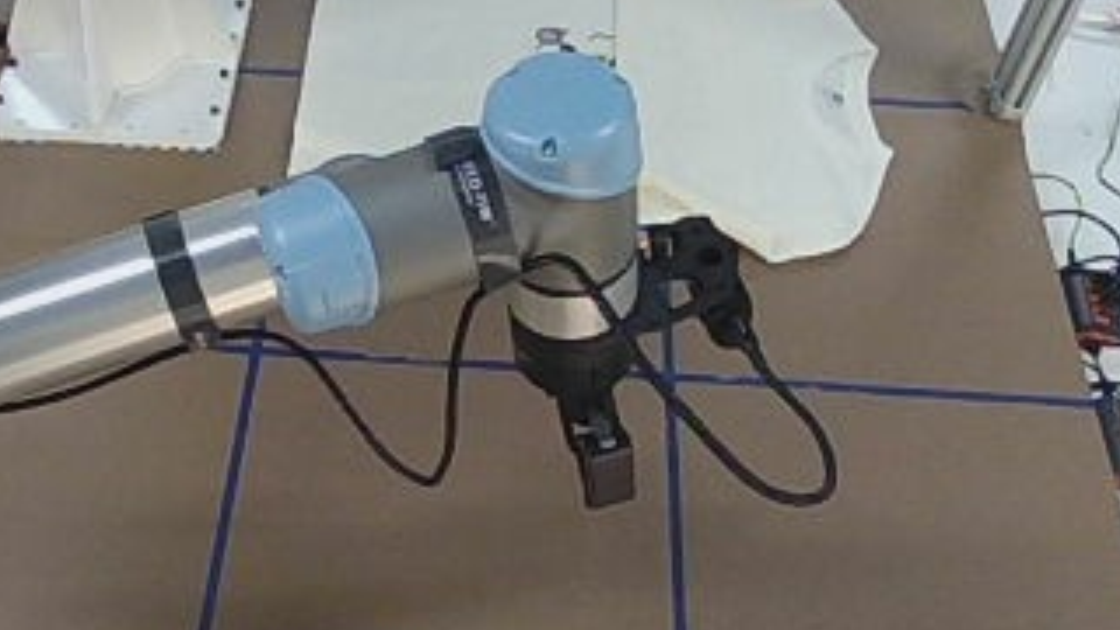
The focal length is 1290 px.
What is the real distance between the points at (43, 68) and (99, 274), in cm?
82.4
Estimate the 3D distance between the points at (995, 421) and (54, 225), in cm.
95.2
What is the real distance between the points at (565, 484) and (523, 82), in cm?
59.7
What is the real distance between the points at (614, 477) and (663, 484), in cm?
40.4
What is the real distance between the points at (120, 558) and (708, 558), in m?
0.510
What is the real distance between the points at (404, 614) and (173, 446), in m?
0.273
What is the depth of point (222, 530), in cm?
113.7
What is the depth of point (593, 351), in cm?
74.0
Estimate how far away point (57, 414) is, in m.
1.214
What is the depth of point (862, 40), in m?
1.509
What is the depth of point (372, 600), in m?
1.099
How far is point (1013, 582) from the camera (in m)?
1.112
